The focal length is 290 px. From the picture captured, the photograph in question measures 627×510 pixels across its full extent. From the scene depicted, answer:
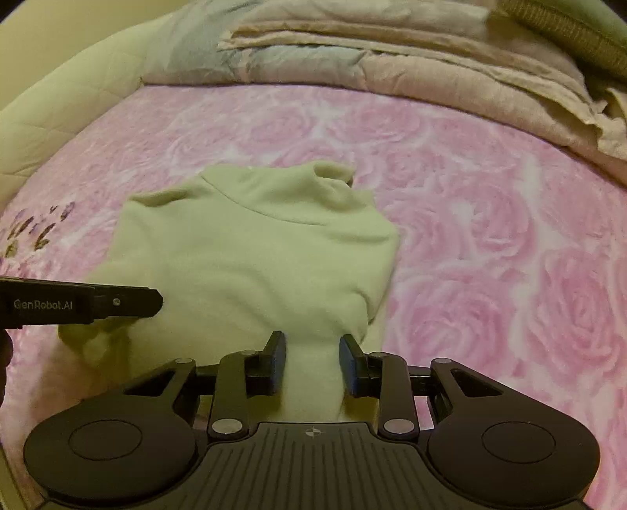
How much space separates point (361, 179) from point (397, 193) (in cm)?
4.3

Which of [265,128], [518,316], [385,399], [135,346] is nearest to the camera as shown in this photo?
[385,399]

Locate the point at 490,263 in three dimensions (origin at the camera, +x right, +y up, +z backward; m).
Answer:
(0.146, 0.007, -0.207)

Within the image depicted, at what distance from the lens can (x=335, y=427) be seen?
60 mm

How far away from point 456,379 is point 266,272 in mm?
109

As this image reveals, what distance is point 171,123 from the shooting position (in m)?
0.472

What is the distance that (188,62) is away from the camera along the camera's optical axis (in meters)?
0.550

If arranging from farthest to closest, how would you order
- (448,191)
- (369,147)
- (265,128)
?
1. (265,128)
2. (369,147)
3. (448,191)

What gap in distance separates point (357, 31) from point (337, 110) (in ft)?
0.565

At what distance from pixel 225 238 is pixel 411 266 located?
13.5 centimetres

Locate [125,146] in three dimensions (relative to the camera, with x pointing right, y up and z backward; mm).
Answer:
(-368, 247, -455)

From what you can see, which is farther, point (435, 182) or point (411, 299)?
point (435, 182)

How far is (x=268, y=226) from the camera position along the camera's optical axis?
176 millimetres

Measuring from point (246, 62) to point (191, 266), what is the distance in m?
0.537

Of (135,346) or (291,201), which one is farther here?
(291,201)

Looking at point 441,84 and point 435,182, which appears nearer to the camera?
point 435,182

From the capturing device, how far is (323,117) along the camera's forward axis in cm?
38.3

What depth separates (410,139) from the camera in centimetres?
32.7

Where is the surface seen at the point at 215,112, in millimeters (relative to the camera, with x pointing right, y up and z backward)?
(-175, 292, -458)

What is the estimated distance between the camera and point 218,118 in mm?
436

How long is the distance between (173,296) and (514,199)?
1.055 feet

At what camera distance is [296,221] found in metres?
0.178

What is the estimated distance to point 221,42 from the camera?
0.487m
